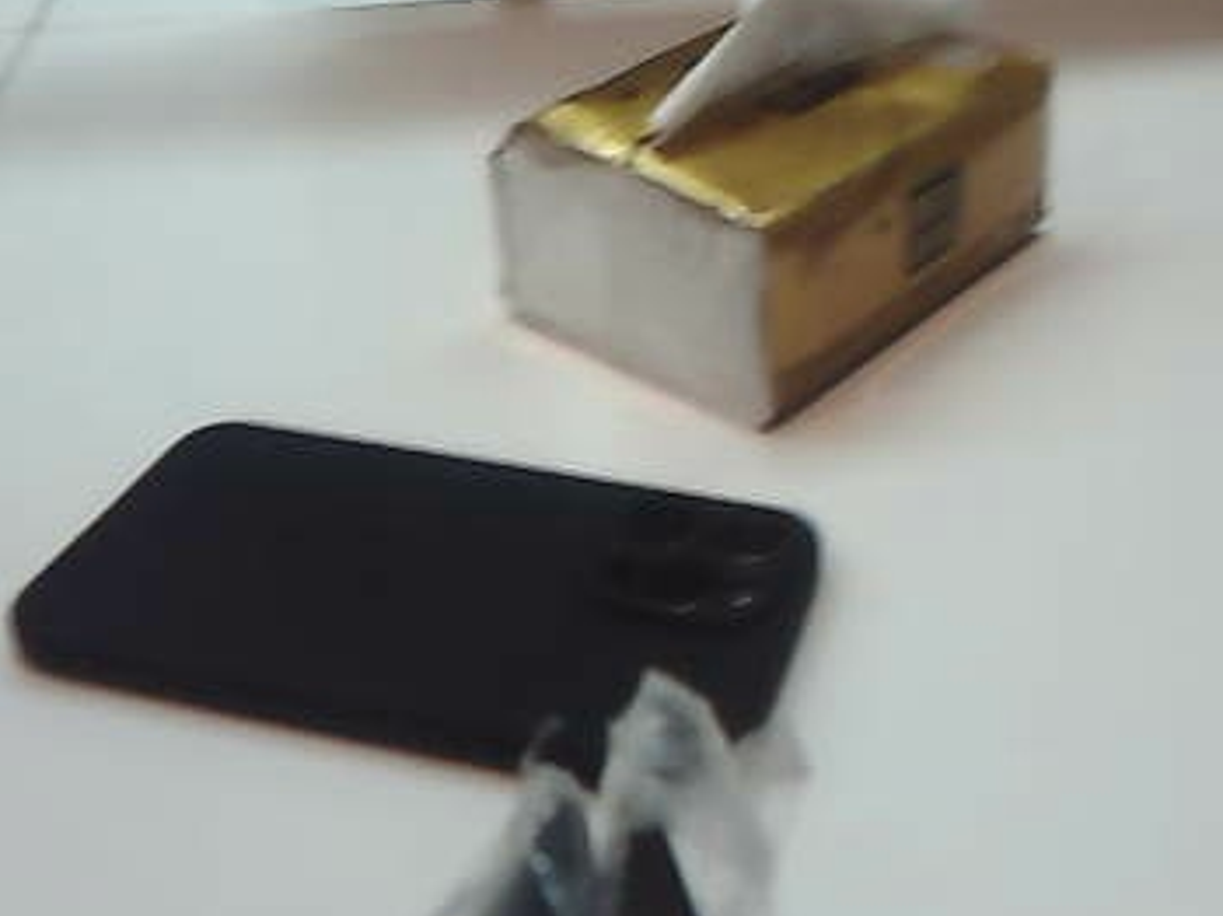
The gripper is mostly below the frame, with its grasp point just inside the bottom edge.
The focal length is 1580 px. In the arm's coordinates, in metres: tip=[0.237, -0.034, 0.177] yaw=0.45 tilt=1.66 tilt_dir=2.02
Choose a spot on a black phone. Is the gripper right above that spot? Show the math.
Black phone: at (379, 592)
Where the gripper would land: below the picture
Error right in the picture ≈ -0.079 m
Error up in the picture ≈ 0.205 m
Picture right, in the arm's axes = (cos(yaw), sin(yaw)) = (cos(0.45), sin(0.45)) = (0.900, 0.435)
Picture up, in the arm's axes = (-sin(yaw), cos(yaw)) = (-0.435, 0.900)
Move = error right × picture right + error up × picture up = -0.079 × (0.900, 0.435) + 0.205 × (-0.435, 0.900) = (-0.160, 0.150) m
Goal = tip + move = (0.237, -0.034) + (-0.160, 0.150) = (0.077, 0.116) m
Length of the move = √((-0.160)² + 0.150²) = 0.219 m
Lined up (within 0.02 m)? 0.219 ≥ 0.02, so no
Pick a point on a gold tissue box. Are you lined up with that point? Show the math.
Gold tissue box: at (735, 260)
Where the gripper would land: below the picture
Error right in the picture ≈ -0.002 m
Error up in the picture ≈ 0.278 m
Picture right, in the arm's axes = (cos(yaw), sin(yaw)) = (cos(0.45), sin(0.45)) = (0.900, 0.435)
Picture up, in the arm's axes = (-sin(yaw), cos(yaw)) = (-0.435, 0.900)
Move = error right × picture right + error up × picture up = -0.002 × (0.900, 0.435) + 0.278 × (-0.435, 0.900) = (-0.123, 0.249) m
Goal = tip + move = (0.237, -0.034) + (-0.123, 0.249) = (0.114, 0.215) m
Length of the move = √((-0.123)² + 0.249²) = 0.278 m
Lined up (within 0.02 m)? 0.278 ≥ 0.02, so no
